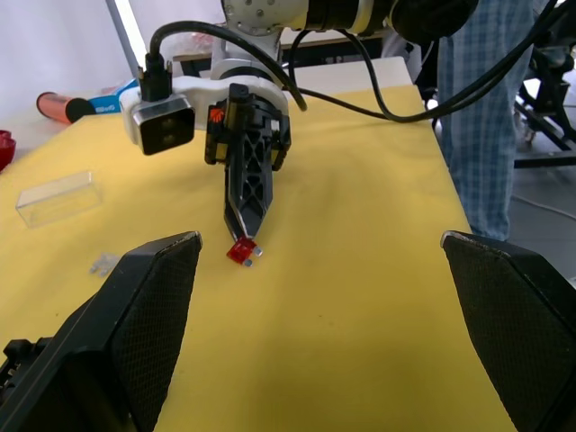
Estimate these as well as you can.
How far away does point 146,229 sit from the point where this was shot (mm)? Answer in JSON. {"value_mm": 282}
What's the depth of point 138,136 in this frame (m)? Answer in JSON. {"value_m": 0.250}
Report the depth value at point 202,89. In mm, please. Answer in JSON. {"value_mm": 255}
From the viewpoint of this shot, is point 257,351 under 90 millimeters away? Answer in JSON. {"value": false}
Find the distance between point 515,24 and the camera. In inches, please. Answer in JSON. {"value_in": 33.6}
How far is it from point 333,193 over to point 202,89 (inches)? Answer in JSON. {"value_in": 5.0}
